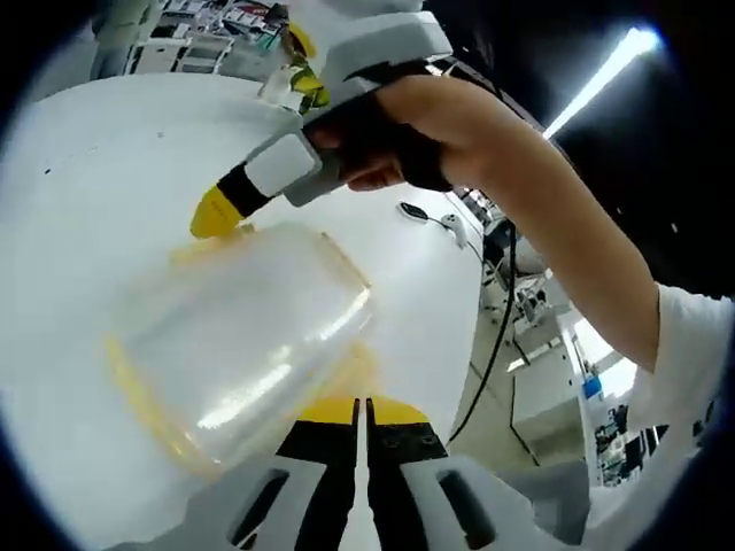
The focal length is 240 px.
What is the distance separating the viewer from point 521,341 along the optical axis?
2505 millimetres

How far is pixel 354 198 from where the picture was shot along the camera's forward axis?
0.46m

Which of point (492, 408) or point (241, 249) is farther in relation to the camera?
point (492, 408)

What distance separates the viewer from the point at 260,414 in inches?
5.86

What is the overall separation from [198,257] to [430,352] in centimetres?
30.2

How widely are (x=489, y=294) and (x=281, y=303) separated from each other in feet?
9.71

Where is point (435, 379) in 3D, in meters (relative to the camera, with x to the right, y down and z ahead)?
(0.094, 0.125, 0.292)

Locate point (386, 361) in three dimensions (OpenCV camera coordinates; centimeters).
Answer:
(2.5, 8.5, 26.0)

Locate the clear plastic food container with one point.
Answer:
(247, 339)

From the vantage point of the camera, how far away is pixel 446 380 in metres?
0.30

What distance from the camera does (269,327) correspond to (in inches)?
7.82

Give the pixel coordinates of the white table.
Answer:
(92,172)

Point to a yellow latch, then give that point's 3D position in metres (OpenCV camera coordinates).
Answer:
(354, 370), at (-0.009, 0.084, 0.228)

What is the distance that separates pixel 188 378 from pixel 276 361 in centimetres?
7.5

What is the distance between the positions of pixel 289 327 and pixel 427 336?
20.5 centimetres

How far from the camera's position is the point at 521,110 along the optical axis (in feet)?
8.41

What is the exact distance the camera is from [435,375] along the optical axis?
297 mm

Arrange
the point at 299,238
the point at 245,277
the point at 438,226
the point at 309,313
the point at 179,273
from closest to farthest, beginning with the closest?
the point at 179,273 → the point at 245,277 → the point at 309,313 → the point at 299,238 → the point at 438,226

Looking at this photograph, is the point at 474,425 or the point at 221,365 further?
the point at 474,425

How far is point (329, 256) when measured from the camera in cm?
30.6
